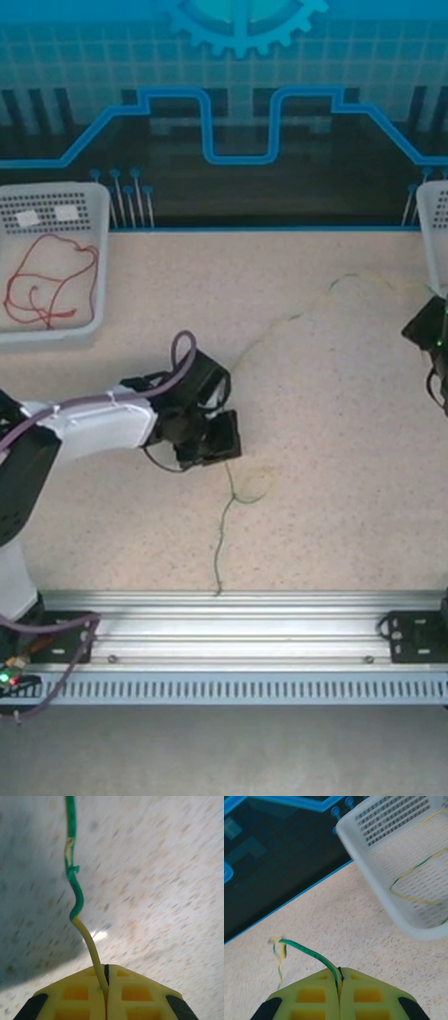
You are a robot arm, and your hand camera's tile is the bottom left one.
camera to point (108,1000) longer than camera to point (30,957)?
[1] Yes
[2] No
Answer: [2] No
If I'm looking through this camera, how far away is point (5,956)?
[1] 518 mm
[2] 80 mm
[3] 278 mm
[4] 149 mm
Answer: [2] 80 mm
is the camera less than 40 mm away from point (34,918)
[1] No
[2] Yes
Answer: [1] No
Depth order question: does point (185,879) come after point (14,954) going away from the camera?
[1] Yes
[2] No
Answer: [1] Yes
Is the separation between point (172,941) and the camera under 300 mm?
[1] Yes
[2] No
Answer: [1] Yes
What's the spatial distance between point (14,954) and point (34,918)?
Answer: 19 mm
